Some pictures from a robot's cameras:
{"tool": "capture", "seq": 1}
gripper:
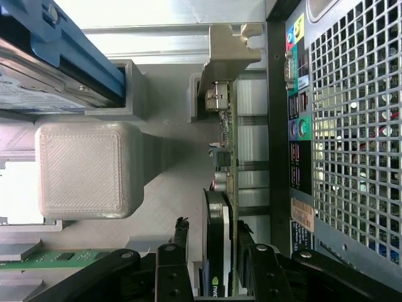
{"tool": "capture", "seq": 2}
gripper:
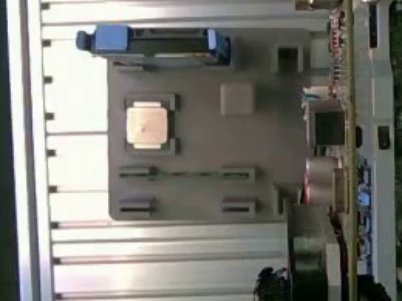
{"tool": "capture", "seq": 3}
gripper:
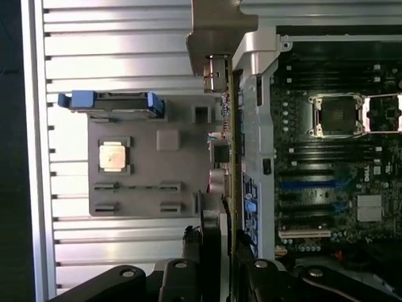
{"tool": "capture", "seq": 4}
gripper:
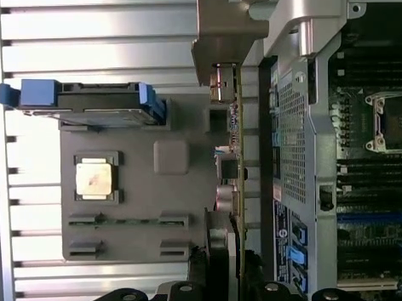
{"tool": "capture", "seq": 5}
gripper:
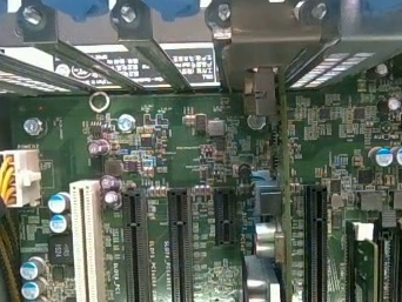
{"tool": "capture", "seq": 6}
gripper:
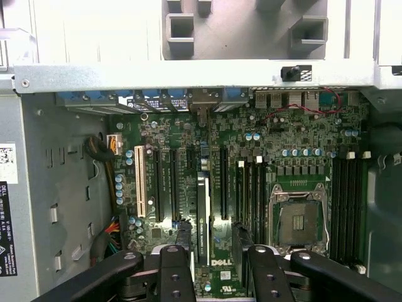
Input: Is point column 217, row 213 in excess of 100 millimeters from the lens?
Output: Yes.
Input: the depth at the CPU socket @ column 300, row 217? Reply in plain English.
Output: The CPU socket @ column 300, row 217 appears at a camera distance of 318 millimeters.
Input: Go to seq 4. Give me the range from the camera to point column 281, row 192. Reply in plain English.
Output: The distance between the lens and point column 281, row 192 is 362 millimeters.
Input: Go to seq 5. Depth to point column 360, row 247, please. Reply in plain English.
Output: The scene depth at point column 360, row 247 is 194 millimeters.
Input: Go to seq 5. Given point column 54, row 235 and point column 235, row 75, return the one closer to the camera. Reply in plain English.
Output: Of point column 54, row 235 and point column 235, row 75, the one in front from the camera's view is point column 235, row 75.
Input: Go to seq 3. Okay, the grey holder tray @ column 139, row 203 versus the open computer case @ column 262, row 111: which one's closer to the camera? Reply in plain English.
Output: Checking the grey holder tray @ column 139, row 203 against the open computer case @ column 262, row 111, the one with less depth is the open computer case.
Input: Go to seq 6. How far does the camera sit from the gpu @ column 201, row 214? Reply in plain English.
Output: Measured from the camera, the gpu @ column 201, row 214 is 241 millimeters away.
